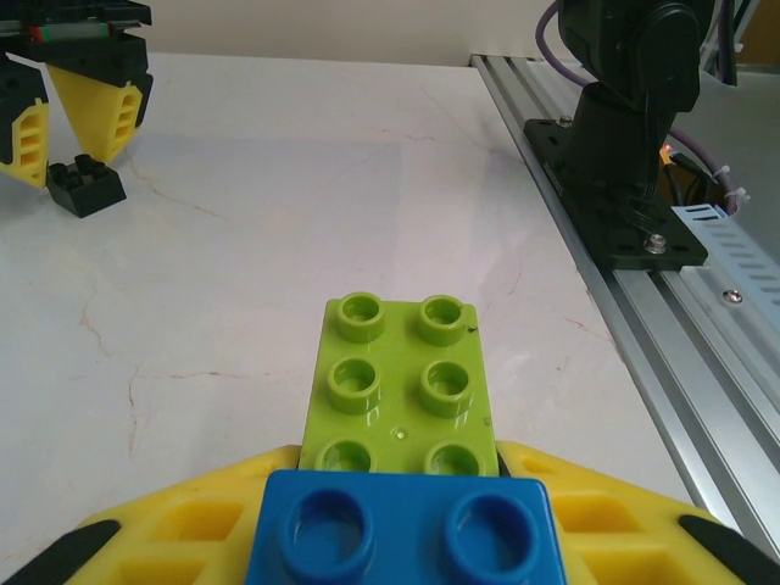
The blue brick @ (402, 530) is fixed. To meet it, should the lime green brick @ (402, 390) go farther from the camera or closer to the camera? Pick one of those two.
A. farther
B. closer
B.

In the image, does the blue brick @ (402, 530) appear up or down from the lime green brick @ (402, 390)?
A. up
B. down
B.

